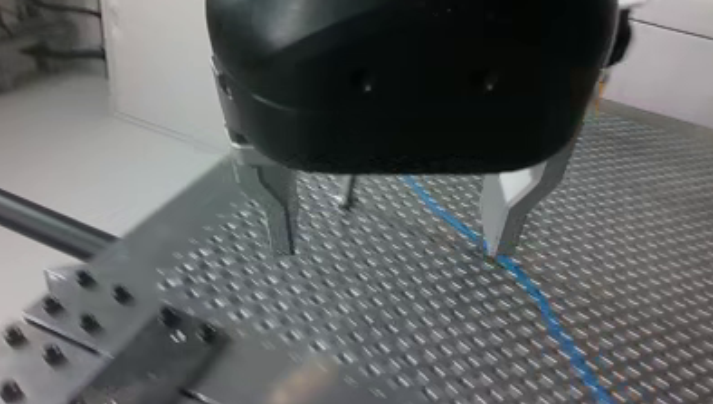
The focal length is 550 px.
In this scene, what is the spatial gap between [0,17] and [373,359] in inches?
79.37

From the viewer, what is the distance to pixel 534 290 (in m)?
0.455

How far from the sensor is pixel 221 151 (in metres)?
1.786

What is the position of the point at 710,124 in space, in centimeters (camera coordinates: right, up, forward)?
(77.4, 17.0, 121.7)

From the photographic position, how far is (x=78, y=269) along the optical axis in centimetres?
39.6

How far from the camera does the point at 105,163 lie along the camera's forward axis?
65.02 inches

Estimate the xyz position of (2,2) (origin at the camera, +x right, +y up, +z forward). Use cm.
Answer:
(-118.0, 66.4, 183.8)

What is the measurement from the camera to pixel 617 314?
448mm

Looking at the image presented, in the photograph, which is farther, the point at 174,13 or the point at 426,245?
the point at 174,13

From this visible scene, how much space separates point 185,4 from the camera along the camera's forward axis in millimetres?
1557

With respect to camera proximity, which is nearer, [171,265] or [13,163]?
[171,265]

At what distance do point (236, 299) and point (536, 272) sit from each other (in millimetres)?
256

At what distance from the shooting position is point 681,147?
2.432ft

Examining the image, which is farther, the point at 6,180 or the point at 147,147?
the point at 147,147

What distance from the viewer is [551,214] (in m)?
0.553

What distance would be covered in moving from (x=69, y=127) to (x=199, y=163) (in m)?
0.454

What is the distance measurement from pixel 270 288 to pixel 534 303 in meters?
0.211

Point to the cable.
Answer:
[543, 305]
